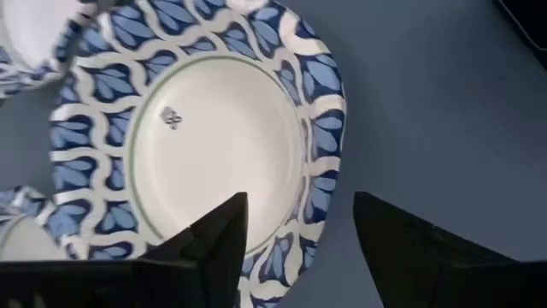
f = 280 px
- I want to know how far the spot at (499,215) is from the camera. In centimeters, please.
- The range from the camera to the spot at (499,215) is 14.0 centimeters.
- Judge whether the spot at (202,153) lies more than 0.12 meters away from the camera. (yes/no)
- yes
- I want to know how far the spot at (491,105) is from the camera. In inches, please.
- Looking through the camera, the spot at (491,105) is about 5.6 inches away.
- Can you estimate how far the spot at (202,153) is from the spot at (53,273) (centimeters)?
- Straight-line distance, the spot at (53,273) to the spot at (202,153): 15.5 centimeters.
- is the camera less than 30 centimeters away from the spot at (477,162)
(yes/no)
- yes
